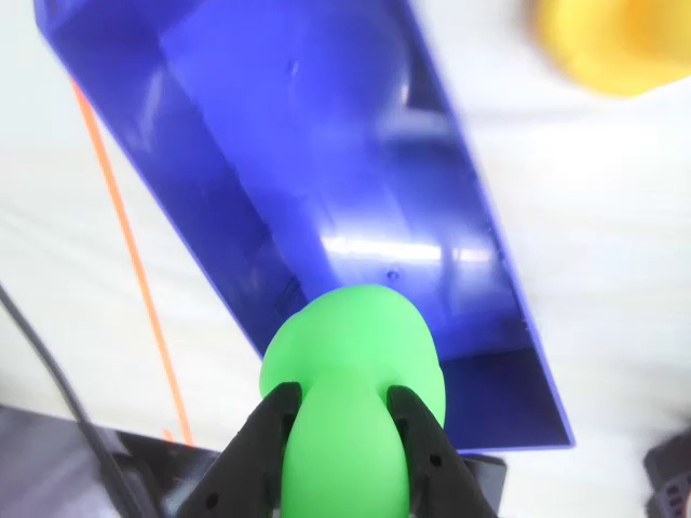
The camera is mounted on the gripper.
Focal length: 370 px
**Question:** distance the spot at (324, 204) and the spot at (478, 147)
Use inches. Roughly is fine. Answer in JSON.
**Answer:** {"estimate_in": 3}

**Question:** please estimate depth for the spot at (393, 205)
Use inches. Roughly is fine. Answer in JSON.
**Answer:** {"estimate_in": 8}

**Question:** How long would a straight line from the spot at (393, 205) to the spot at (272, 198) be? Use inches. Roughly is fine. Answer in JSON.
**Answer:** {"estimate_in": 3}

